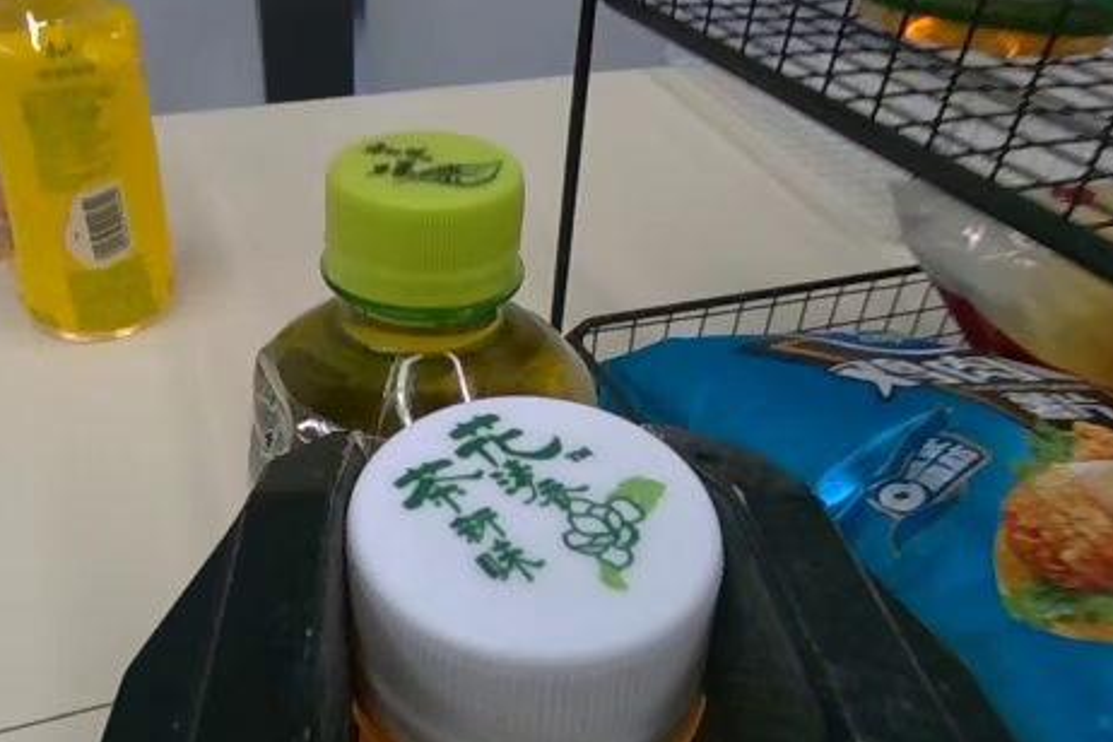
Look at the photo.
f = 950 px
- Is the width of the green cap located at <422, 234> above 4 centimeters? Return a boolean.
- False
